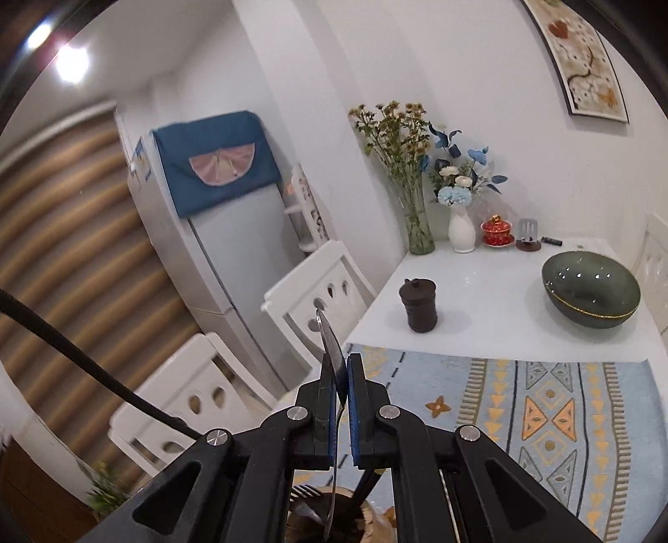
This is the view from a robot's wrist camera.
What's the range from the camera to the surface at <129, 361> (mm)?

1076 millimetres.

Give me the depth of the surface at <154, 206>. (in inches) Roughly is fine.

32 inches.

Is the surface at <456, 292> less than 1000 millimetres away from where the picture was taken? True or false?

True.

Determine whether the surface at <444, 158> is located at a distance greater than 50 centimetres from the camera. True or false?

True.

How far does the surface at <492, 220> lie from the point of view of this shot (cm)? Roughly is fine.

70 centimetres.

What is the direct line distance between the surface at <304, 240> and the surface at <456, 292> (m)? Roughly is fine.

0.71 metres.

